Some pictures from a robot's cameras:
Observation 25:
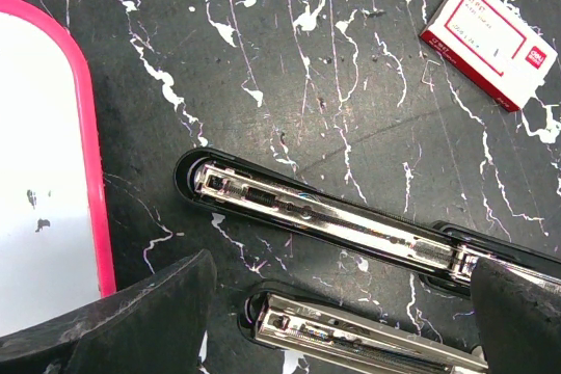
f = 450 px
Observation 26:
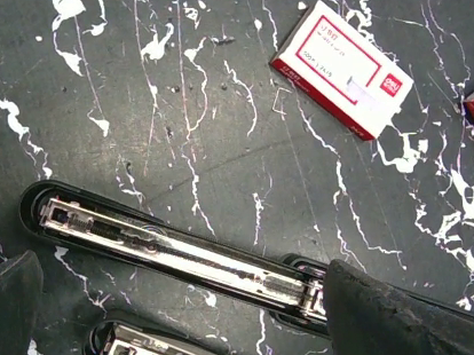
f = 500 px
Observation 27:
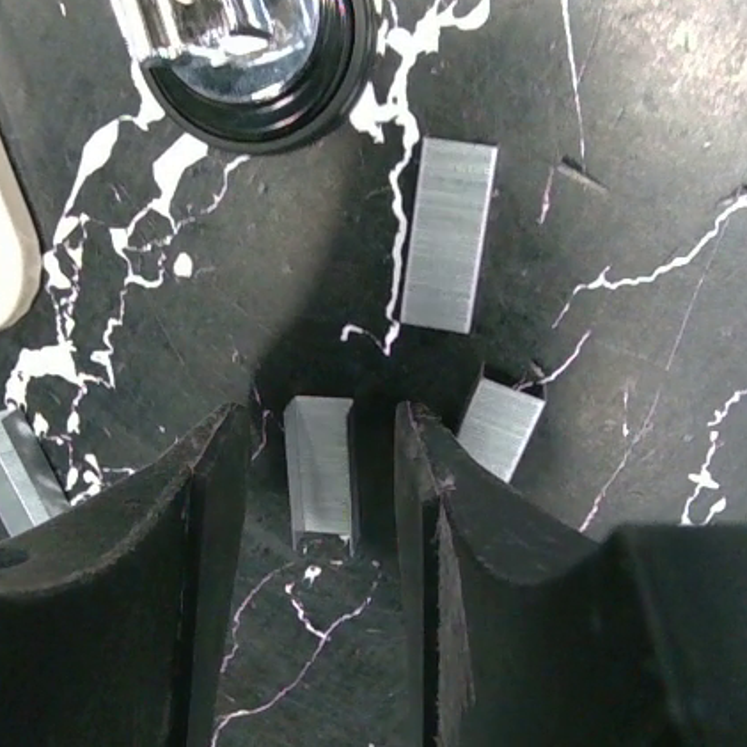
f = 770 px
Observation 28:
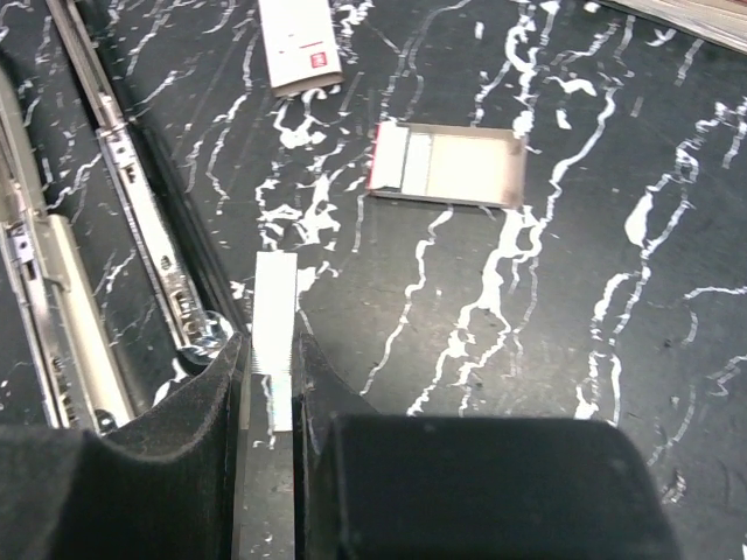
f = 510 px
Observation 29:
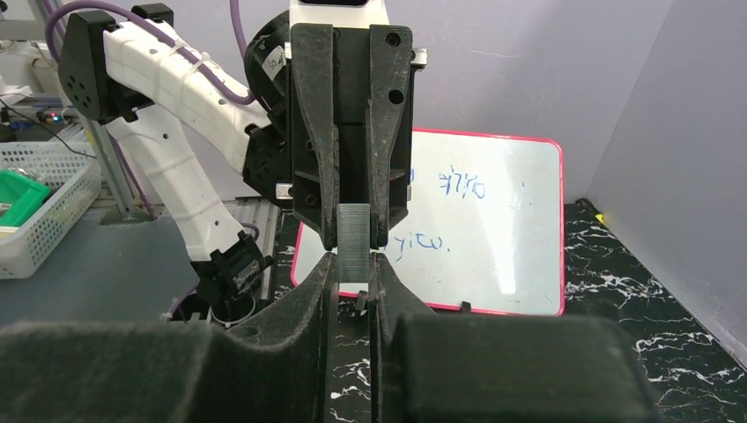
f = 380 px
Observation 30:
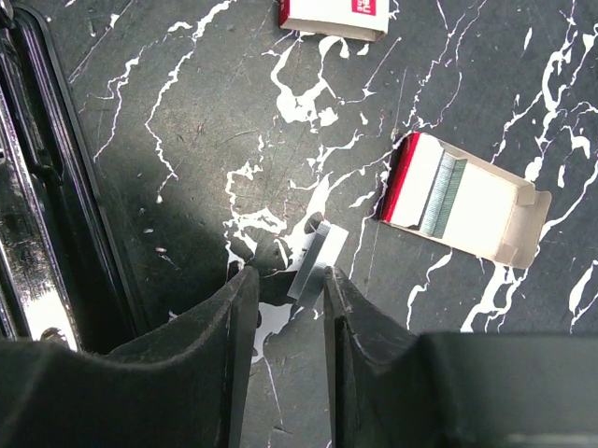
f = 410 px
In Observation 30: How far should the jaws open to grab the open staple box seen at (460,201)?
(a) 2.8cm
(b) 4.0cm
b
